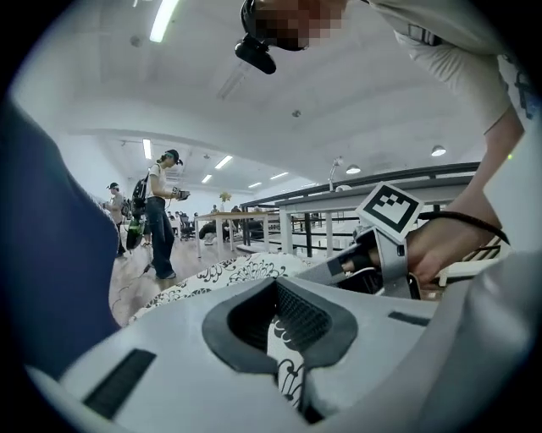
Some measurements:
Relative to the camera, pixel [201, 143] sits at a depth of 2096 mm.
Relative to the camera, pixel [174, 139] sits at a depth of 1785 mm.
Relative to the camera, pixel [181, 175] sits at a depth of 5351 mm.
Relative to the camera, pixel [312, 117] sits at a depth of 3269 mm.
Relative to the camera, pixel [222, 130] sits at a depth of 2318 mm.
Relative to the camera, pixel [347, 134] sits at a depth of 3852 mm.
